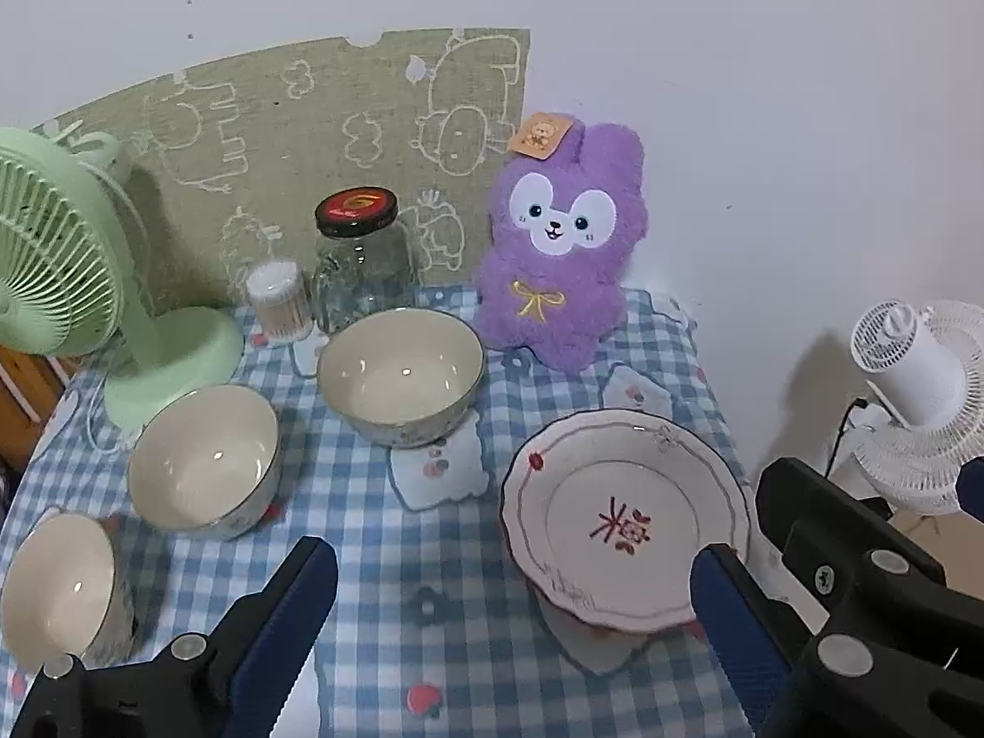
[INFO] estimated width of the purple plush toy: 0.12 meters
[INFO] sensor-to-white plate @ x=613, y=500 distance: 0.37 meters
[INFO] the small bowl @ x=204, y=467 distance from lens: 0.34 meters
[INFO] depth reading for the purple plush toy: 0.39 meters
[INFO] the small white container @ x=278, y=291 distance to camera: 0.43 meters
